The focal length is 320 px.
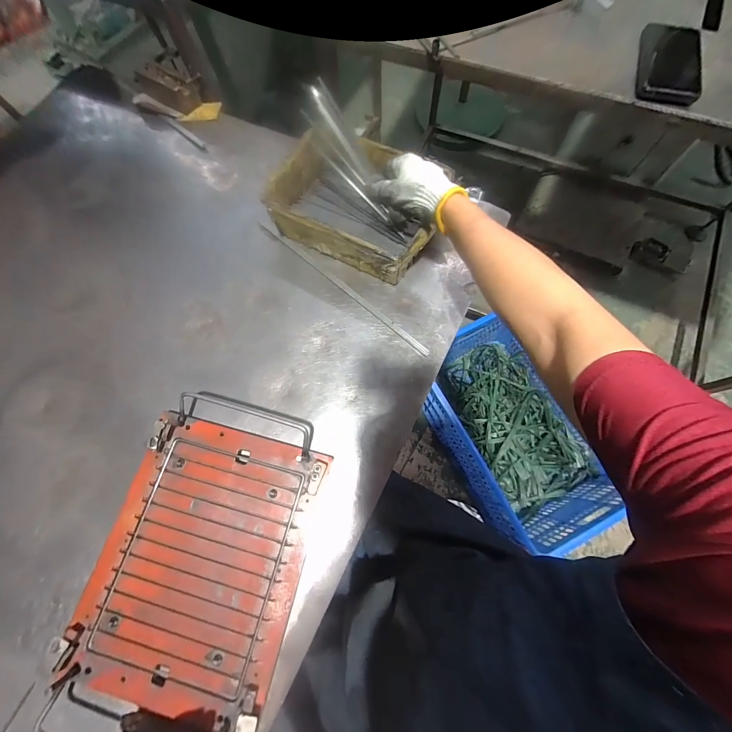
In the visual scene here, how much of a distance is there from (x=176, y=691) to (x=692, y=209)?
1.945m

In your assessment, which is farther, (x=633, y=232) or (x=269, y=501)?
(x=633, y=232)

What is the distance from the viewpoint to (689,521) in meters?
0.158

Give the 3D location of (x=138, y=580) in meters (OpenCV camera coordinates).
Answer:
(-0.275, 0.259, 0.385)

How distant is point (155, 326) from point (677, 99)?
819 mm

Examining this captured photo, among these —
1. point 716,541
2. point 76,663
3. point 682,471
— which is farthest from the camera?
point 76,663

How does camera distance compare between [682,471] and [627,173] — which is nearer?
[682,471]

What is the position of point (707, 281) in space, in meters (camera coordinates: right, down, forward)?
(1.162, -0.287, 1.083)

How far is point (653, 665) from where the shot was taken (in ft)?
0.482

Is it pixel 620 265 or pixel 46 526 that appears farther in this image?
pixel 620 265

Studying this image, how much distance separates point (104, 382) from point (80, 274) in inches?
7.84

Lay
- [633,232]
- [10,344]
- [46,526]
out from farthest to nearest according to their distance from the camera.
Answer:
1. [633,232]
2. [10,344]
3. [46,526]

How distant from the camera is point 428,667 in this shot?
0.271m

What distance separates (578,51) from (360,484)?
2.409 ft

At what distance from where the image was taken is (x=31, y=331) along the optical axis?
1.614 ft

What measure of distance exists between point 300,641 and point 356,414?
0.899 feet

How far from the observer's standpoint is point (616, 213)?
1043 millimetres

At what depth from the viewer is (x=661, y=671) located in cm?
14.4

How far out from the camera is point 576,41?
1.645ft

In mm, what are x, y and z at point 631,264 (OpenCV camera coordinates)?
(999, -382, 1197)

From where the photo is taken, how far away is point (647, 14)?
49.5 cm

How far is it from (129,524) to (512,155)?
1.805 m

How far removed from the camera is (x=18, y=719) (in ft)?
1.172
